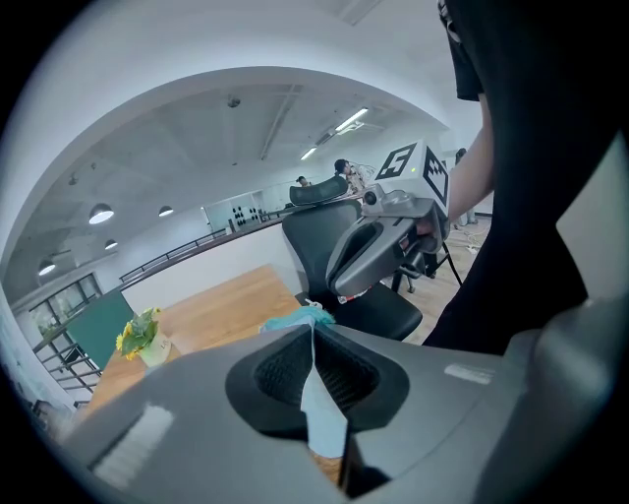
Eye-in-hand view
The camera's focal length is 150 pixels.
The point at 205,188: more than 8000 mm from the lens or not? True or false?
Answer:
false
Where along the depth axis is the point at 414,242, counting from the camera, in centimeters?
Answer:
14.4 cm
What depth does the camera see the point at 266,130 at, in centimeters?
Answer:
315.2 cm
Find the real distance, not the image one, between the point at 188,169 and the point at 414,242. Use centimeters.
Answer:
575.6 cm
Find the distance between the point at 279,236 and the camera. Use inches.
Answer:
34.1 in
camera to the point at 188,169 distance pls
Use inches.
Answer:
135.0 in
